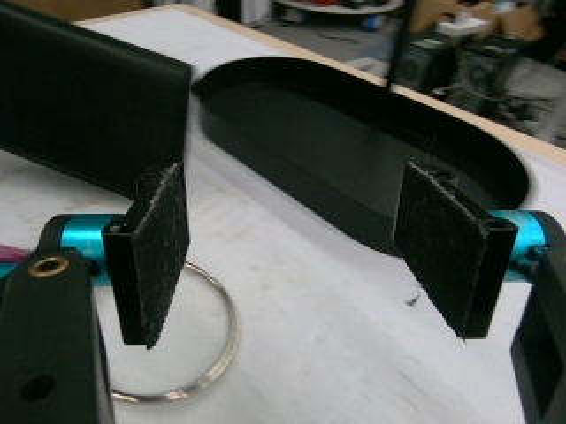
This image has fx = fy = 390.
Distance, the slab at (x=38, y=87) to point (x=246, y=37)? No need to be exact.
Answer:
The slab at (x=38, y=87) and point (x=246, y=37) sit about 38 cm from each other.
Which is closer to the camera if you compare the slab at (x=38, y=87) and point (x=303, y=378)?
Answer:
Between the slab at (x=38, y=87) and point (x=303, y=378), the one that comes first in depth is point (x=303, y=378).
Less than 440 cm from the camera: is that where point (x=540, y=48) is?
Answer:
Yes
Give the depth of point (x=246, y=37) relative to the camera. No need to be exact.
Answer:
The distance from the camera to point (x=246, y=37) comes out to 55 cm.
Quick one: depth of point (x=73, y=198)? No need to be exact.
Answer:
In camera coordinates, point (x=73, y=198) has a depth of 27 cm.
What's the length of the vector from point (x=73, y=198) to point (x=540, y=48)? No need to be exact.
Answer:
Taking depth into account, point (x=73, y=198) and point (x=540, y=48) are 279 cm apart.
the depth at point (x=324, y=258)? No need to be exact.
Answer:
The z-distance from the camera to point (x=324, y=258) is 24 cm.
